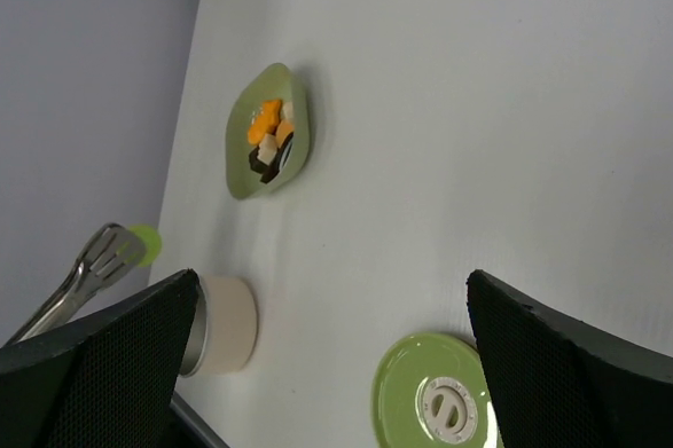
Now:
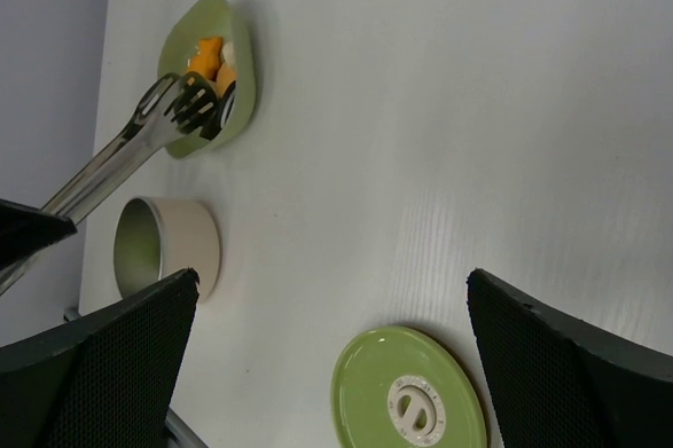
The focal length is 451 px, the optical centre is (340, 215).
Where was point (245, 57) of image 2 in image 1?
[302, 112]
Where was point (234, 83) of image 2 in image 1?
[292, 133]
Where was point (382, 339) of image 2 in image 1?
[418, 344]
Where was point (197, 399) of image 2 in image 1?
[245, 422]
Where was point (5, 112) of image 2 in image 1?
[94, 168]
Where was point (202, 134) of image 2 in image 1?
[262, 179]
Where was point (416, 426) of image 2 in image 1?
[449, 424]
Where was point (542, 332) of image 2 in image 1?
on the gripper
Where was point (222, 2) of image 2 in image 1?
[284, 70]
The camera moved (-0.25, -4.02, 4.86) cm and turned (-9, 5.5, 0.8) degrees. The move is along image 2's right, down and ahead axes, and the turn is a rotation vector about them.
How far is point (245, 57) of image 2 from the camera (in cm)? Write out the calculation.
In image 1: (302, 112)
Lens distortion: small
With the camera's turn undone = (302, 112) rotated by (9, -5.5, -0.8) degrees = (253, 33)
Disparity in y = 33 - 57 = -24 px
Pixels from centre = 33 - 215 = -182 px
Depth = (focal length · move down - pixels from centre · move ahead) / disparity = (451 · (-4.02) - (-182) · 4.86) / (-24) = (-1813.02 - (-884.52)) / (-24) = -928.5 / (-24) = 38.7 cm
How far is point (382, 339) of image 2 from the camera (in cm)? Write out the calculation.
In image 1: (418, 344)
Lens distortion: small
With the camera's turn undone = (418, 344) rotated by (9, -5.5, -0.8) degrees = (373, 268)
Disparity in y = 268 - 339 = -71 px
Pixels from centre = 268 - 215 = 53 px
Depth = (focal length · move down - pixels from centre · move ahead) / disparity = (451 · (-4.02) - 53 · 4.86) / (-71) = (-1813.02 - 257.58) / (-71) = -2070.6 / (-71) = 29.2 cm
